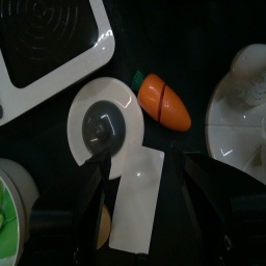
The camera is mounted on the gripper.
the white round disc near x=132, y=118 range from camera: 8 in
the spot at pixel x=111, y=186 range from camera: 9 in
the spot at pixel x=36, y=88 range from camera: 8 in
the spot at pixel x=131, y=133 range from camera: 9 in
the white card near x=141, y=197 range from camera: 9 in
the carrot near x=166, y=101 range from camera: 8 in
